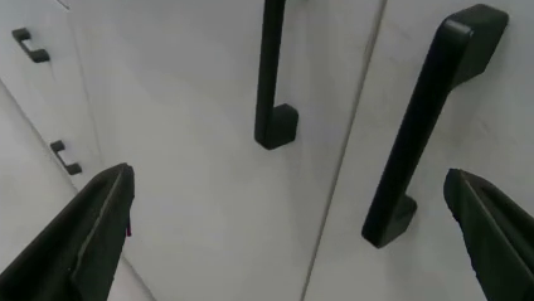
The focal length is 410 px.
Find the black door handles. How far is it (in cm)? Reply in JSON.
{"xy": [427, 121], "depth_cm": 13.1}
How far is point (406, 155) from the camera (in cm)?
14.1
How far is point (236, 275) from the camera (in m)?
0.36
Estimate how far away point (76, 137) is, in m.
0.70
